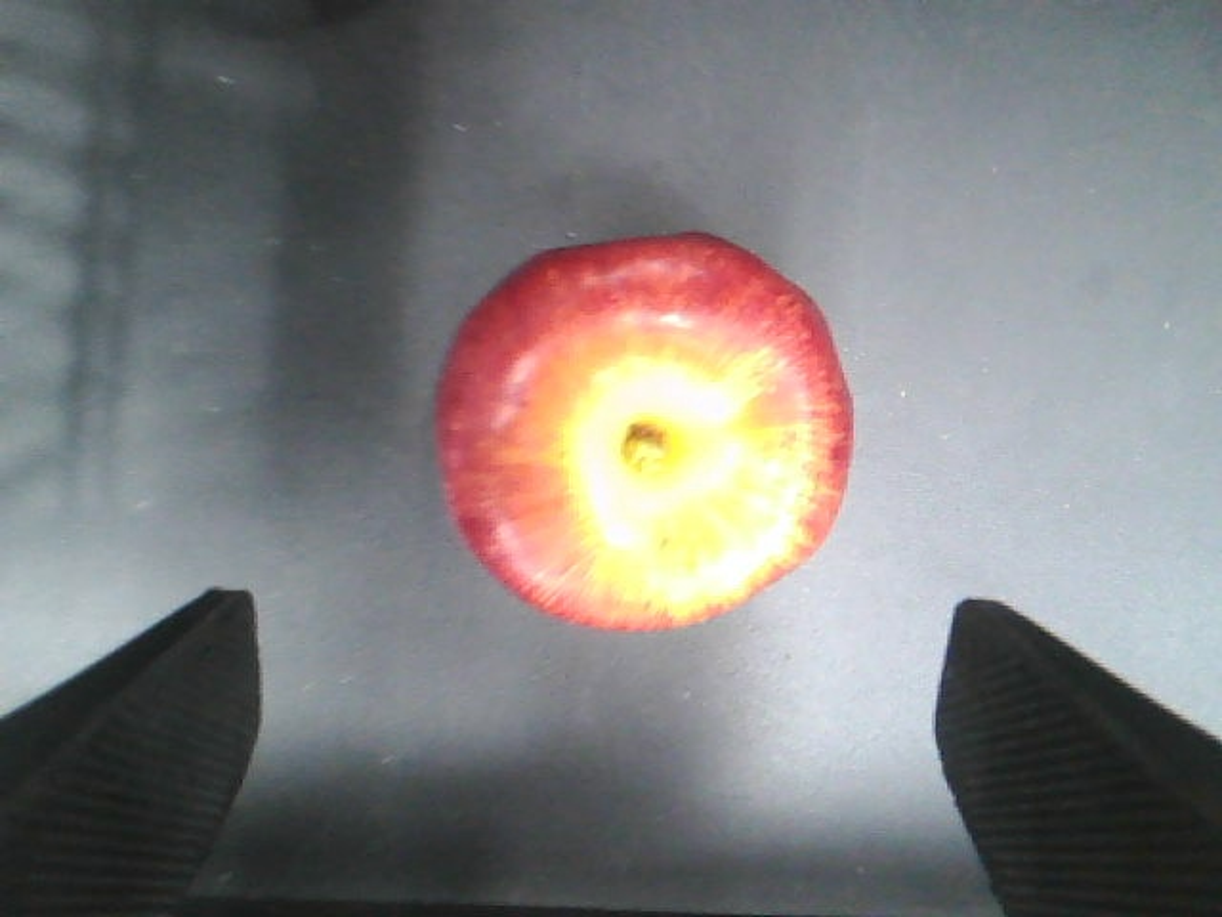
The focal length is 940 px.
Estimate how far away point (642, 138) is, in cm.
21.5
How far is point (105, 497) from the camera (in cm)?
22.3
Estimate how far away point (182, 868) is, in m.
0.09
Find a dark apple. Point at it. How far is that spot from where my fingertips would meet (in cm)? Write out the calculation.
Where the fingertips would meet: at (615, 663), depth ≈ 12.0 cm
Dark apple: at (646, 409), depth ≈ 15.4 cm
Ahead = object depth - fingertip depth = 15.4 - 12.0 = 3.4 cm
Right of the fingertips ≈ 0.5 cm
Down from the fingertips ≈ -3.3 cm
Total distance = √(ahead² + right² + down²) = √(3.4² + 0.5² + (-3.3)²) = 4.8 cm
